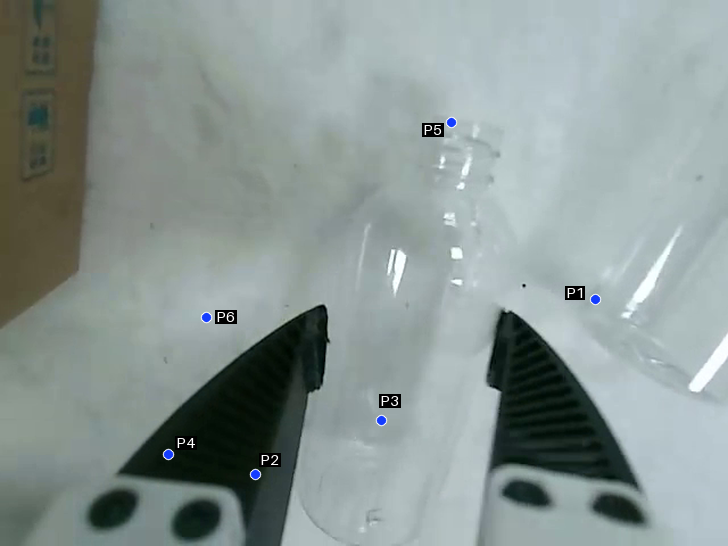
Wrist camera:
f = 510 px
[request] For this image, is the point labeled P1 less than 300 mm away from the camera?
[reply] Yes
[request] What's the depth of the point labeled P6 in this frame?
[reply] Roughly 156 mm.
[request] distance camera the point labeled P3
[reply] 167 mm from the camera.
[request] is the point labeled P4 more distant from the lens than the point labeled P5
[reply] No
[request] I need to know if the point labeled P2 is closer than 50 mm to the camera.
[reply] No
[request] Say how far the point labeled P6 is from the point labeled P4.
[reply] It comes to 74 mm.
